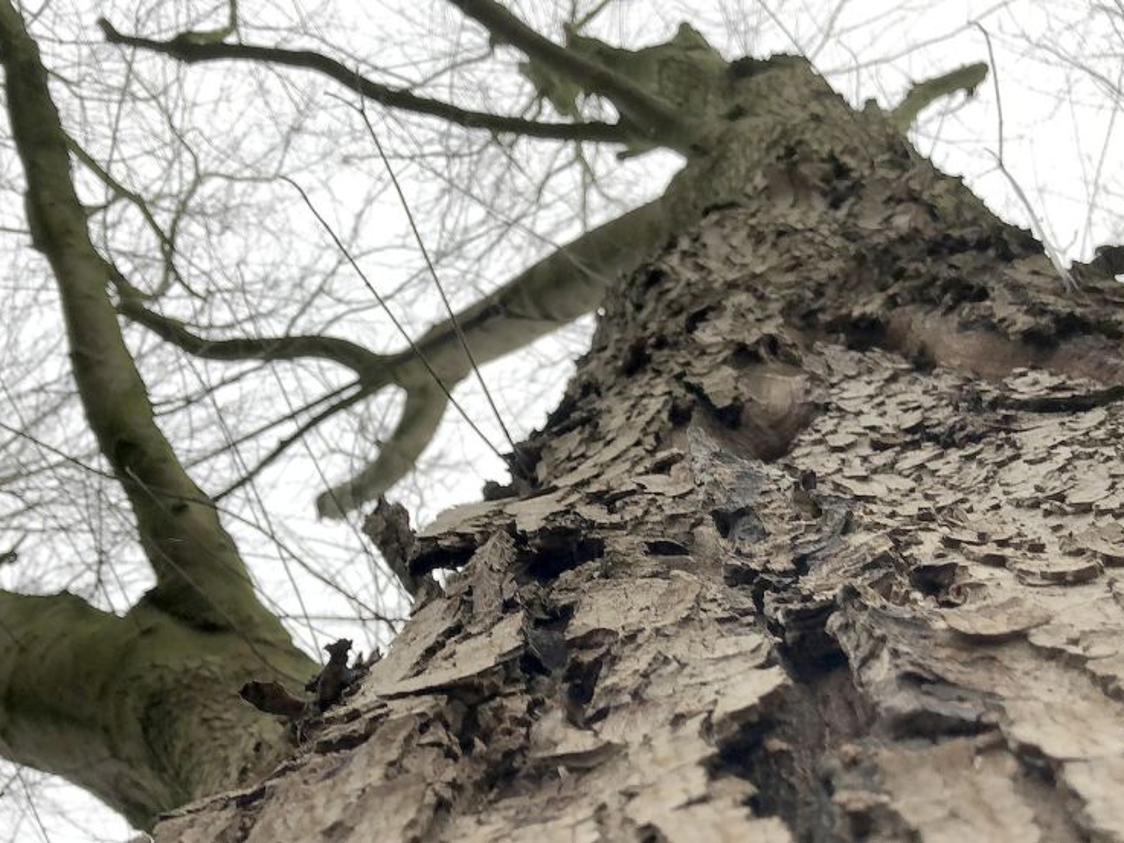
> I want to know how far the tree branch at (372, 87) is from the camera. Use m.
It's roughly 3.450 m from the lens.
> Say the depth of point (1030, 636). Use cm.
140.6 cm.
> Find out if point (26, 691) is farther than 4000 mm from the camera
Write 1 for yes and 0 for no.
0
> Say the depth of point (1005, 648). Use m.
Looks like 1.402 m.
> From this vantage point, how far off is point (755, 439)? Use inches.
81.3 in from the camera.
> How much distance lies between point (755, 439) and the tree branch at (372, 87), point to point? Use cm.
Around 184.7 cm, point to point.
